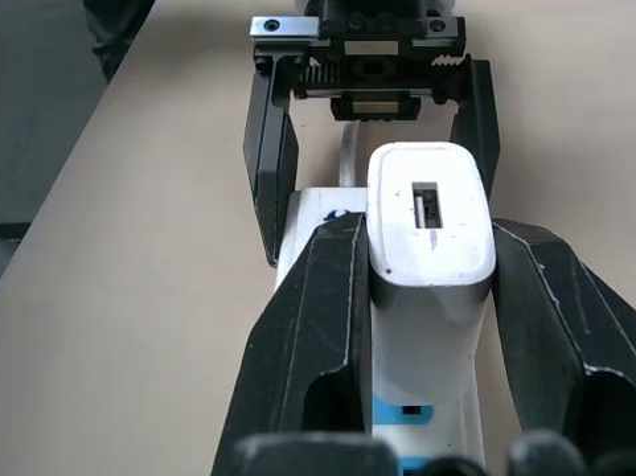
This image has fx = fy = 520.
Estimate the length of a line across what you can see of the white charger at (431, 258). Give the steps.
Actual size ≈ 5.6 cm
Edges: (427, 143), (437, 402)
Size in pixels = √((437 - 427)² + (402 - 143)²) = 259 px
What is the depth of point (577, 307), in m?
0.068
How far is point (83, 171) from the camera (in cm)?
22.3
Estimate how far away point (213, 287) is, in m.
0.186
